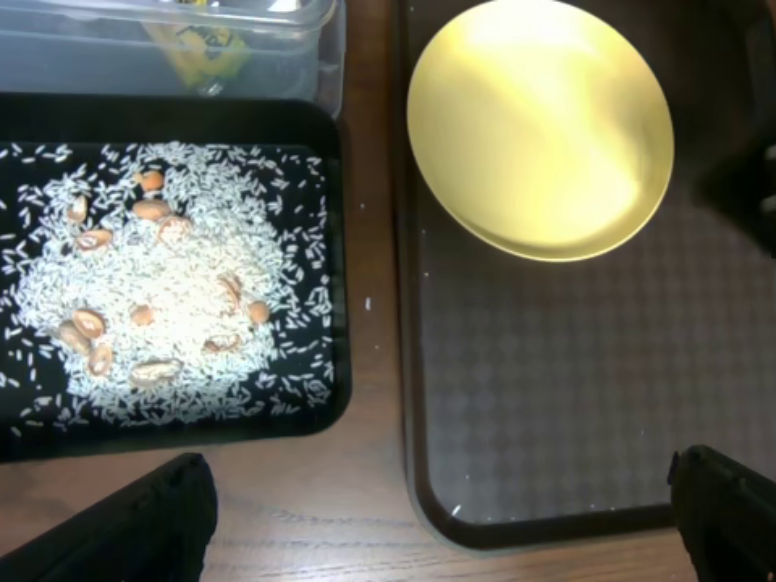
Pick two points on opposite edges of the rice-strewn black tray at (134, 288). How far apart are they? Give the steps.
Physical size ≈ 19.1 cm
Edges: (134, 97), (134, 448)
Apparent size = 448 − 97 = 351 px
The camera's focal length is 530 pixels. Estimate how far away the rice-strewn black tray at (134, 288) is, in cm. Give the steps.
Depth = focal length × physical size / apparent size = 530 × 19.1 / 351 = 28.8 cm
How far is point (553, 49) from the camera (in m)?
0.370
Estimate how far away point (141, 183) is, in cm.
30.7
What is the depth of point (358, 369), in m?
0.317
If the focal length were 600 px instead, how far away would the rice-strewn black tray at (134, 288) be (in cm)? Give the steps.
Depth = focal length × physical size / apparent size = 600 × 19.1 / 351 = 32.6 cm
